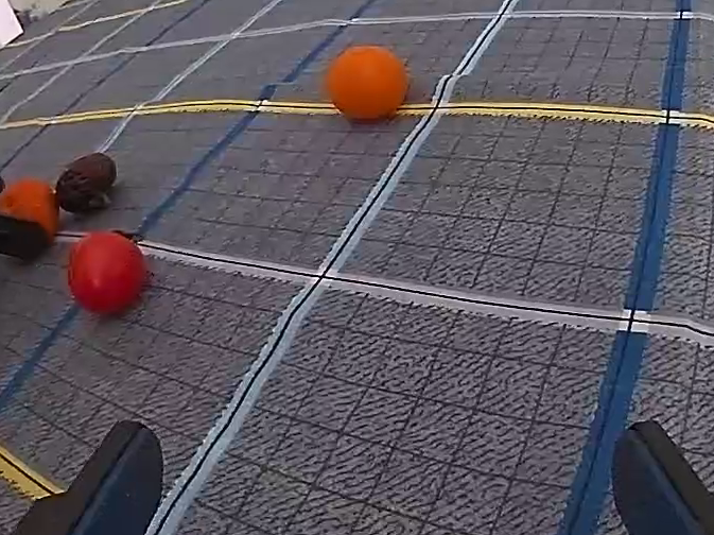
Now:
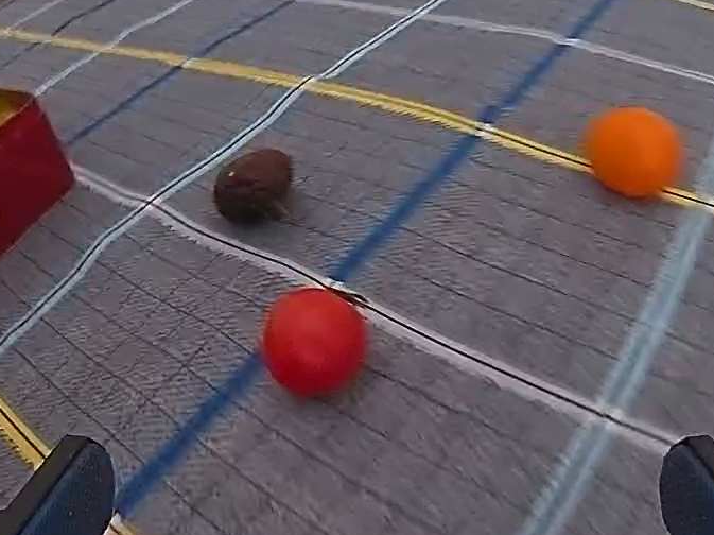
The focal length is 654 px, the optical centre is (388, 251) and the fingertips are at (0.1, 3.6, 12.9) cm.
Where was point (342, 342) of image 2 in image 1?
[120, 267]
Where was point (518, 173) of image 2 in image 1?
[284, 128]
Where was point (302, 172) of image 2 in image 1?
[125, 171]
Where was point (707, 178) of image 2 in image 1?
[443, 89]
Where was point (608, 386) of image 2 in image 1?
[329, 257]
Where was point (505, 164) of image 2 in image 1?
[275, 124]
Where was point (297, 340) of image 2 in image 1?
[90, 273]
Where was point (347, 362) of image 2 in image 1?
[125, 281]
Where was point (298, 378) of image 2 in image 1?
[91, 299]
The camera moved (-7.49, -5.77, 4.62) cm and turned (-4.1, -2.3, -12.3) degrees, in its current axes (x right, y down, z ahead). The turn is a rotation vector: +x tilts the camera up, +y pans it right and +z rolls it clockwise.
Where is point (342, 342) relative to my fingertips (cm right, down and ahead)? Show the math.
Same point in image 1: (120, 267)
Lens distortion: too large to triangulate
Estimated depth: about 18.3 cm
Right of the camera = (x - centre x) * depth / focal length = (342 - 388) * 18.3 / 654 = -1.3 cm
Down from the camera = (y - centre y) * depth / focal length = (342 - 251) * 18.3 / 654 = 2.5 cm
Offset = (right, down, depth) - fingertips = (-1.3, 2.5, 18.3) - (0.1, 3.6, 12.9) = (-1.4, -1.1, 5.4) cm
Between the fingers? no
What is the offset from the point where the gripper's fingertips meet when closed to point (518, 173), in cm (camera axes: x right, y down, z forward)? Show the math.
Same point in image 1: (284, 128)
Lens distortion: small
With the camera's turn undone = (284, 128) rotated by (4.1, 2.3, 12.3) degrees = (343, 63)
Disparity in x = 343 - 518 = -175 px
Pixels from centre = 343 - 388 = -45 px
Depth = (focal length * move right - pixels from centre * move ahead) / disparity = (654 * (-7.49) - (-45) * 4.62) / (-175) = (-4898.46 - (-207.9)) / (-175) = -4690.56 / (-175) = 26.8 cm
Right of the camera = (x - centre x) * depth / focal length = (518 - 388) * 26.8 / 654 = 5.3 cm
Down from the camera = (y - centre y) * depth / focal length = (173 - 251) * 26.8 / 654 = -3.2 cm
Offset = (right, down, depth) - fingertips = (5.3, -3.2, 26.8) - (0.1, 3.6, 12.9) = (5.2, -6.8, 13.9) cm
Between the fingers? no
